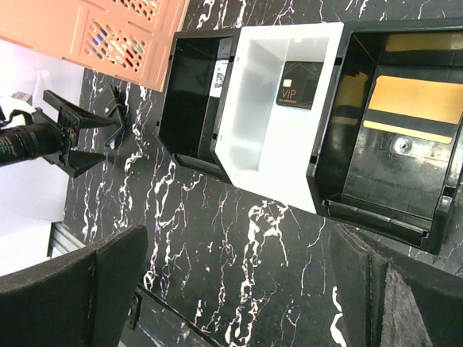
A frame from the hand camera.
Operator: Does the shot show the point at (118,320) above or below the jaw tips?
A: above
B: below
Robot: B
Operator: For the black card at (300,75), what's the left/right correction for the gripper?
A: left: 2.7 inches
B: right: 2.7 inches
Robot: B
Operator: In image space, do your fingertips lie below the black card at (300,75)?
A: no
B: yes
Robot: B
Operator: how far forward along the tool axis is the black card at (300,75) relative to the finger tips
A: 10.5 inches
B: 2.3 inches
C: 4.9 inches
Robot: A
